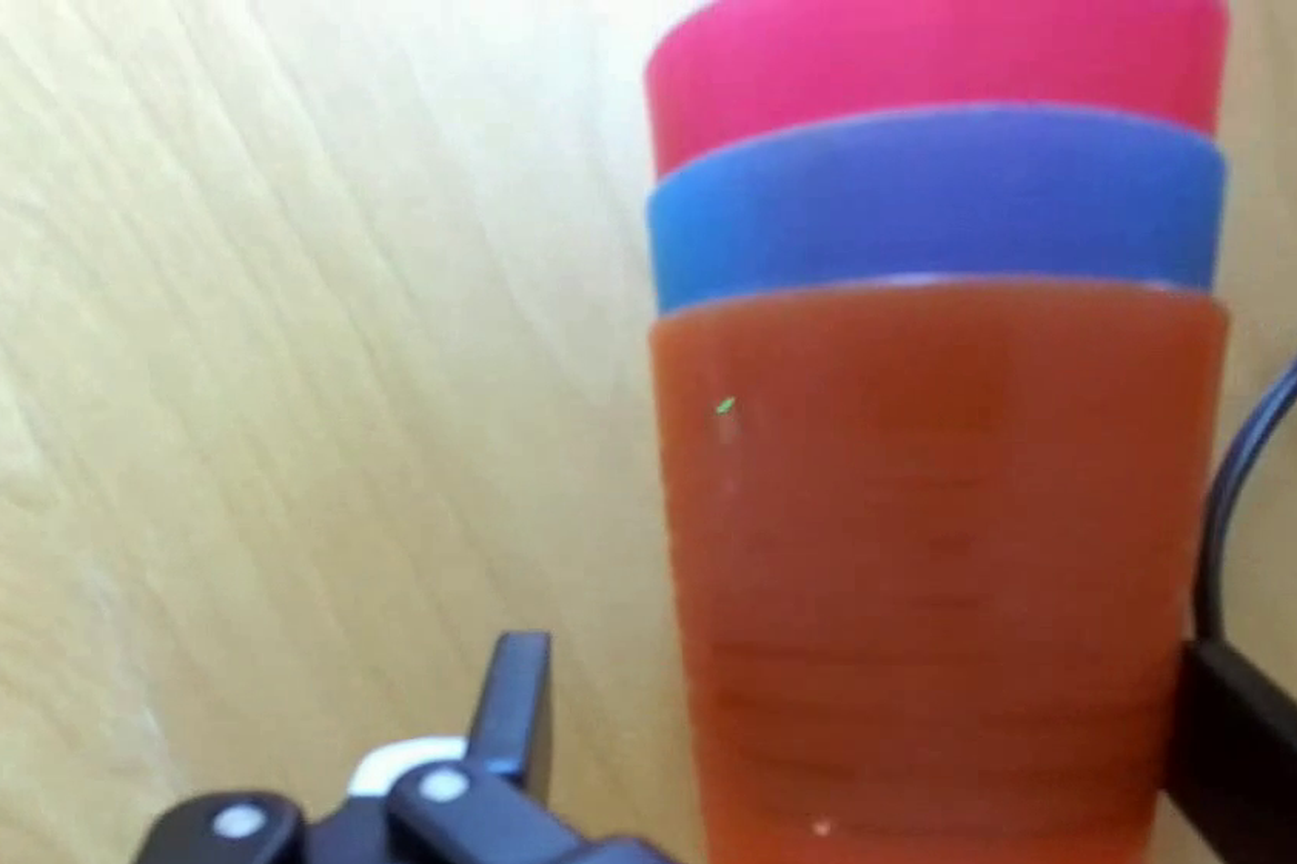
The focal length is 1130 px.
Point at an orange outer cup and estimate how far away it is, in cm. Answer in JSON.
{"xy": [937, 436], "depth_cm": 12.5}
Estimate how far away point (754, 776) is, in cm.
14.4
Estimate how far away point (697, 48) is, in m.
0.136
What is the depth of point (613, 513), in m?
0.199
